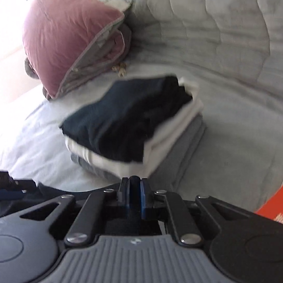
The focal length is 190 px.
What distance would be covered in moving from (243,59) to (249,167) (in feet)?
0.763

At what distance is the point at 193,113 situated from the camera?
290mm

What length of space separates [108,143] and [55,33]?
0.550 m

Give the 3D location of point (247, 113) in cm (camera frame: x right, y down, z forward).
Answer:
(18.8, -4.8, 30.4)

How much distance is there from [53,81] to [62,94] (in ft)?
0.536

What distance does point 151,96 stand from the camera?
0.795 ft

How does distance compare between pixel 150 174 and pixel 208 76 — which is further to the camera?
pixel 208 76

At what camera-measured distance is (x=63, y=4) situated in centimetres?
52.3

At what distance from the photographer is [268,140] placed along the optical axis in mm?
247

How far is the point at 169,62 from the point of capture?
58.2 cm

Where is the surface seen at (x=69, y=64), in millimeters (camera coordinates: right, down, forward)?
(-248, -263, 597)

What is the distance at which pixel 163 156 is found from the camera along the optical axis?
259 mm

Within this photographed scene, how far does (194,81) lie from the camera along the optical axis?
44.1cm

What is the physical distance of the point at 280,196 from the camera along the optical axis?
7.00 inches

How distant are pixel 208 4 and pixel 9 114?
1.160 meters

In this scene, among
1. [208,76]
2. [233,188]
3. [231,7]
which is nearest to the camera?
[233,188]

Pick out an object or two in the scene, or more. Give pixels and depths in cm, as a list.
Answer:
- pink pillow [64,40]: 53.7 cm

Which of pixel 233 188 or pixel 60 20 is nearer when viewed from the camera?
pixel 233 188
